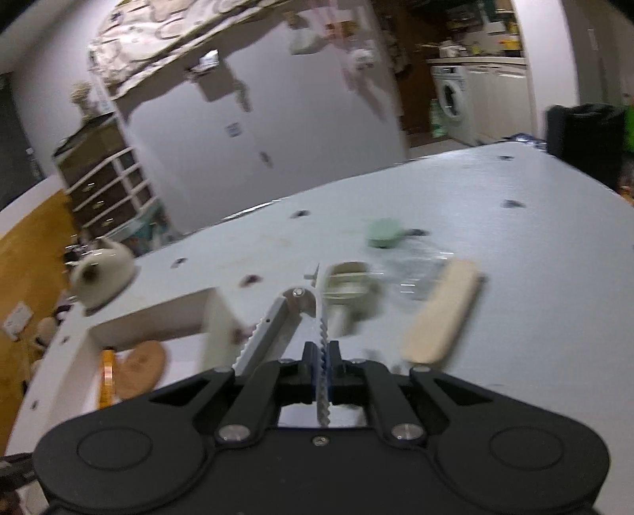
> Which is more close to camera, the spot at pixel [366, 194] or the table at pixel [515, 277]?
The table at pixel [515, 277].
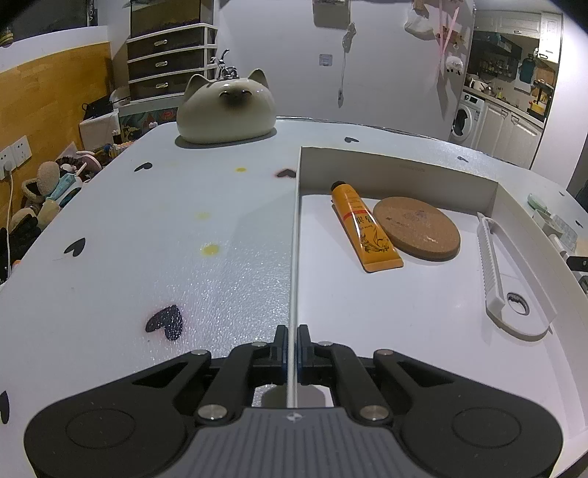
> Which is more close to camera, the spot at pixel [310, 356] or the round cork coaster at pixel [416, 228]?
The spot at pixel [310, 356].
